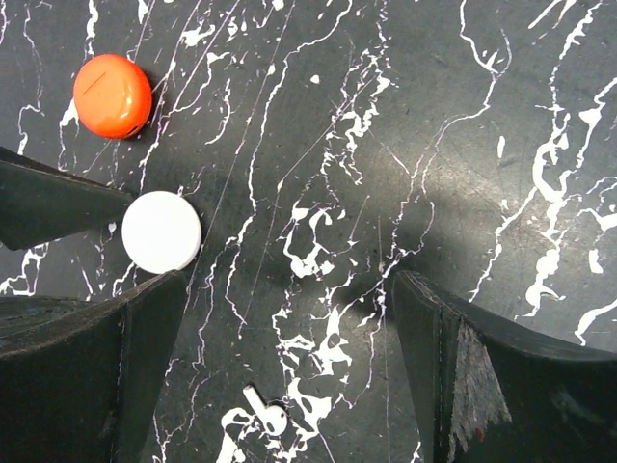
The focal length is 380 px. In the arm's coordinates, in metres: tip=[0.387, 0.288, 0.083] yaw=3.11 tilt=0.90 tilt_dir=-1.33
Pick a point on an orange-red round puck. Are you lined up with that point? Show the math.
Orange-red round puck: pixel (112, 91)
Where the gripper would land if lowered straight down: (329, 262)
Error right in the picture: about -0.124 m
Error up in the picture: about 0.098 m
Picture right, in the arm's axes = (cos(yaw), sin(yaw)) = (cos(3.11), sin(3.11)) = (-1.000, 0.032)
Picture up, in the arm's axes = (-sin(yaw), cos(yaw)) = (-0.032, -1.000)
Move = error right * picture right + error up * picture up = -0.124 * (-1.000, 0.032) + 0.098 * (-0.032, -1.000) = (0.121, -0.102) m
Goal = tip + move = (0.387, 0.288) + (0.121, -0.102) = (0.508, 0.186) m
Distance to move = sqrt(0.121^2 + (-0.102)^2) = 0.158 m
Lined up (within 0.02 m)? 0.158 >= 0.02, so no
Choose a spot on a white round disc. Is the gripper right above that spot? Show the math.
White round disc: pixel (161, 227)
Where the gripper would land if lowered straight down: (329, 262)
Error right in the picture: about -0.098 m
Error up in the picture: about 0.020 m
Picture right, in the arm's axes = (cos(yaw), sin(yaw)) = (cos(3.11), sin(3.11)) = (-1.000, 0.032)
Picture up, in the arm's axes = (-sin(yaw), cos(yaw)) = (-0.032, -1.000)
Move = error right * picture right + error up * picture up = -0.098 * (-1.000, 0.032) + 0.020 * (-0.032, -1.000) = (0.097, -0.023) m
Goal = tip + move = (0.387, 0.288) + (0.097, -0.023) = (0.484, 0.265) m
Distance to move = sqrt(0.097^2 + (-0.023)^2) = 0.100 m
Lined up (within 0.02 m)? 0.100 >= 0.02, so no
